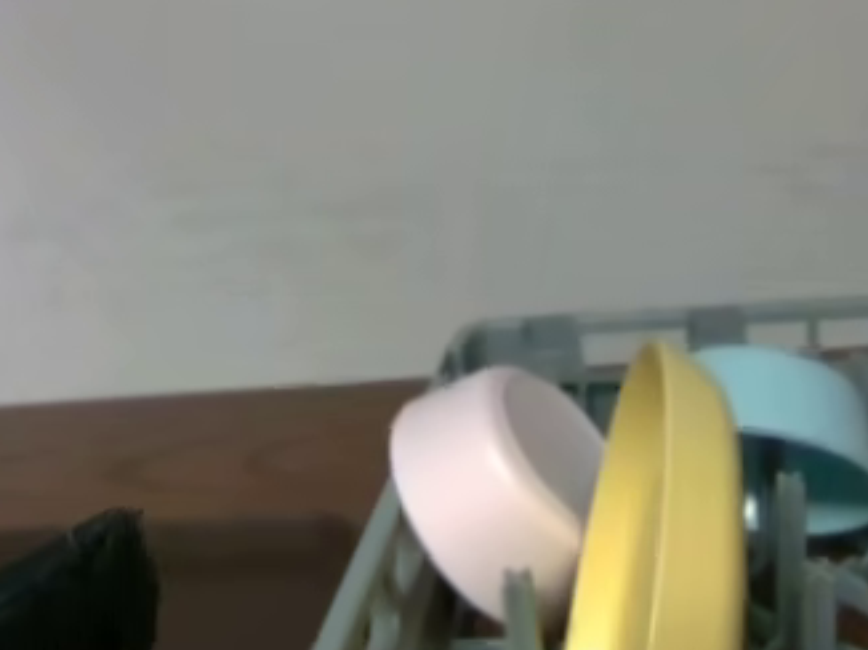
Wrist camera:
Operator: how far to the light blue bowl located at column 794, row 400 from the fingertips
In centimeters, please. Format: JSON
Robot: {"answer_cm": 28}
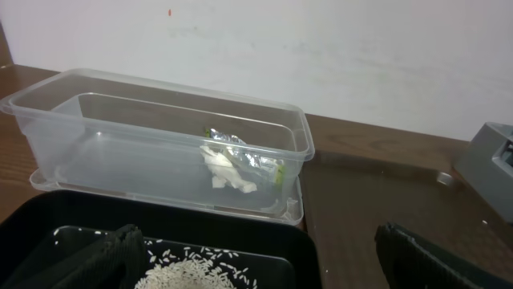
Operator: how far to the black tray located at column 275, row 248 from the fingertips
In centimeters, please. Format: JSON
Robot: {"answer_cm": 19}
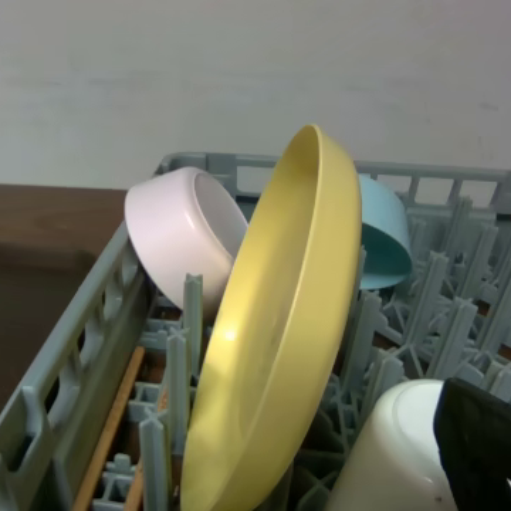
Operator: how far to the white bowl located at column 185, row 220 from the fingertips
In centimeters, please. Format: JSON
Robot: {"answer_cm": 22}
